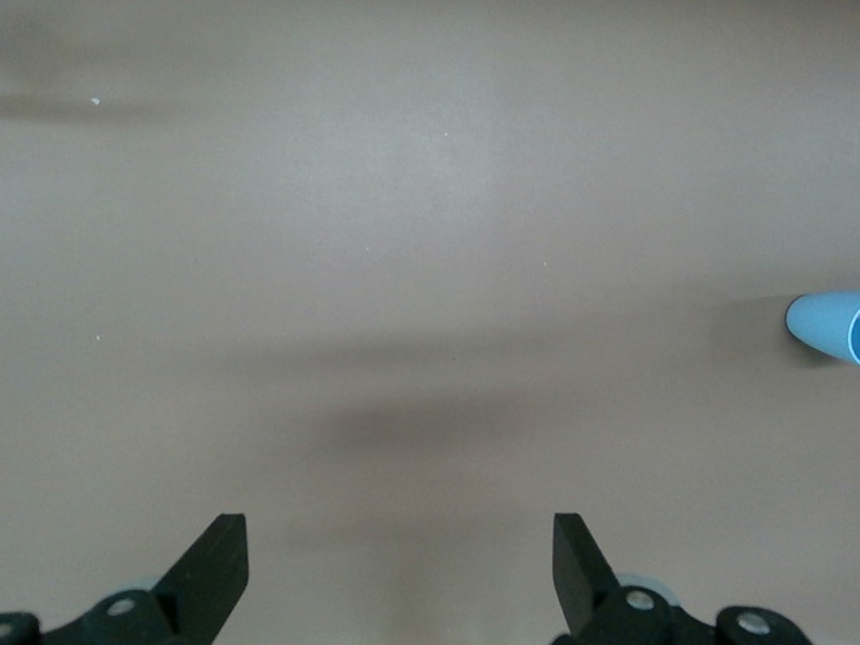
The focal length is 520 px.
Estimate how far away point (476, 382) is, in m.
0.614
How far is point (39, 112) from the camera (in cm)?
53.6
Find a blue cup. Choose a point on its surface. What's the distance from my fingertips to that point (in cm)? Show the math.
Where the fingertips would meet: pixel (401, 525), depth ~ 16.4 cm
Blue cup: pixel (820, 319), depth ~ 56.1 cm
Ahead = object depth - fingertip depth = 56.1 - 16.4 = 39.7 cm
Right of the fingertips ~ 43.0 cm
Down from the fingertips ~ -7.2 cm
Distance = sqrt(ahead**2 + right**2 + down**2) = sqrt(39.7**2 + 43.0**2 + (-7.2)**2) = 59.0 cm
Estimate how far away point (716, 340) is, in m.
0.616
